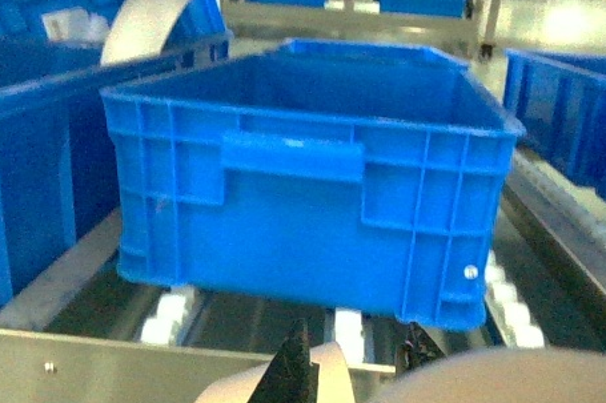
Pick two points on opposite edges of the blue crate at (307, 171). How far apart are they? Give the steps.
Real span ≈ 29.3 cm
Endpoints: (114, 141), (498, 201)
Span in the image = sqrt((498 - 114)^2 + (201 - 141)^2) = 389 px
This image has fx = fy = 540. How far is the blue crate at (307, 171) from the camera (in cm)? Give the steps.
Distance = focal length * real span / span in the image = 540 * 29.3 / 389 = 40.7 cm
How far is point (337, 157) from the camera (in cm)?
36.6
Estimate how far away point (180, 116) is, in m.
0.392
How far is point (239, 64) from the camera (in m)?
0.712
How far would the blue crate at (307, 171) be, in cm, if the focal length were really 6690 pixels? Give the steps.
Distance = focal length * real span / span in the image = 6690 * 29.3 / 389 = 503.9 cm
